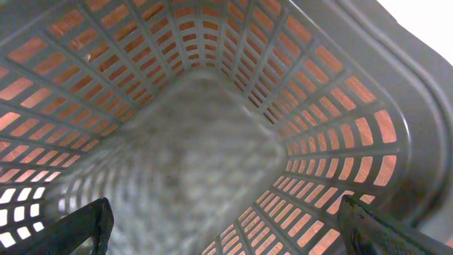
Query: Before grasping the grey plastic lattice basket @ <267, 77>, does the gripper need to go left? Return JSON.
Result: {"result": false}
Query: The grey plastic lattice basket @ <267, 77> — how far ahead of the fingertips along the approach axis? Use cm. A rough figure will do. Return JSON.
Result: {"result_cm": 21}
